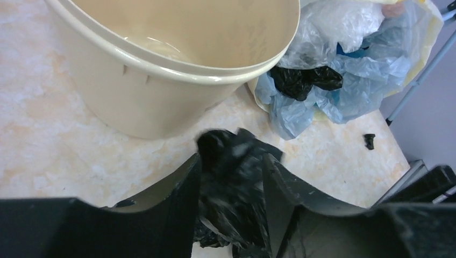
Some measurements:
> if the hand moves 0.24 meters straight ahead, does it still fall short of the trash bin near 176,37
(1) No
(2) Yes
2
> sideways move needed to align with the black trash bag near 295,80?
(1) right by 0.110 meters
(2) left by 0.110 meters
1
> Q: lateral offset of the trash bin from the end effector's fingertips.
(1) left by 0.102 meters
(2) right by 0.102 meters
1
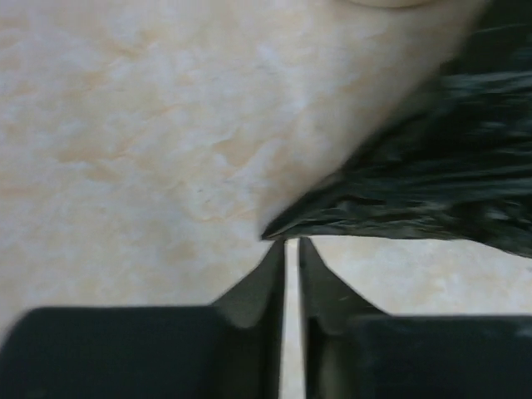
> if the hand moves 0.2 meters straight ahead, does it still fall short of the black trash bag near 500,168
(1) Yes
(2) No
2
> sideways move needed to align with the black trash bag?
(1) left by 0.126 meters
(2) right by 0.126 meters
2
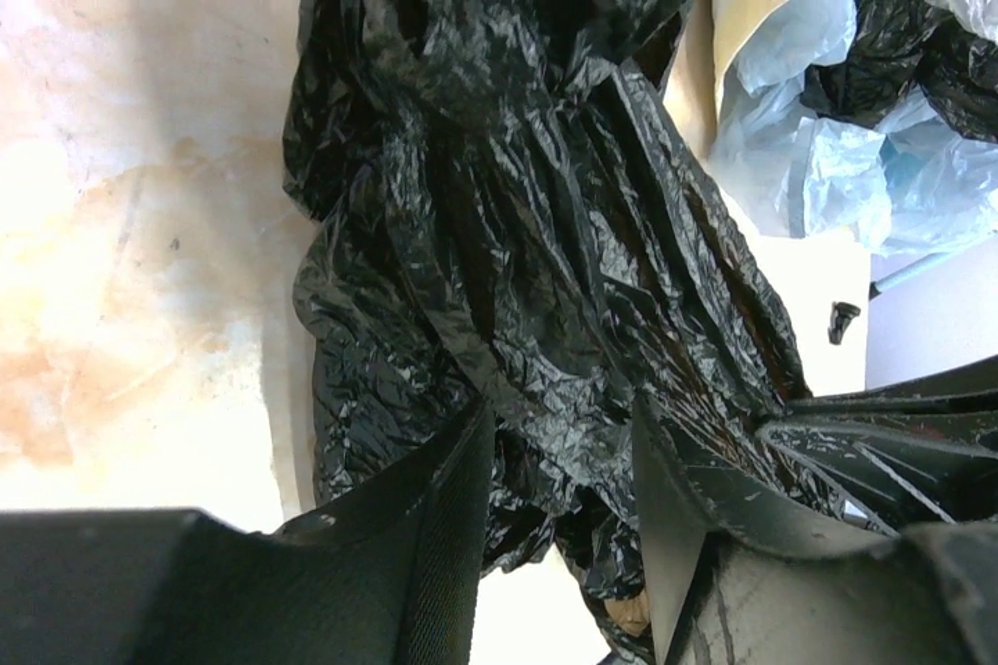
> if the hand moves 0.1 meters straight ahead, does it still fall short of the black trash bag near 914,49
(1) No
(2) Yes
2
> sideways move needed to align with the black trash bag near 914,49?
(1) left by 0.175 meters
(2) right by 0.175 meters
2
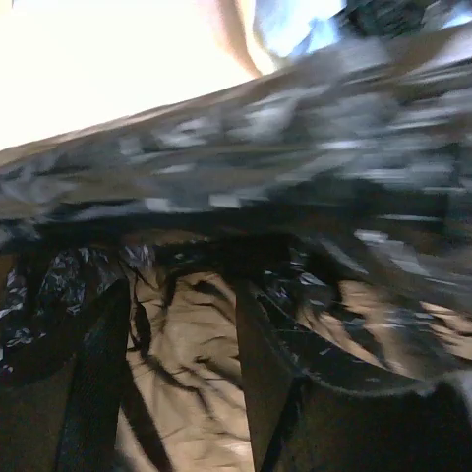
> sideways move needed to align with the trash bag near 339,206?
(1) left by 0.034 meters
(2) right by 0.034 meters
2
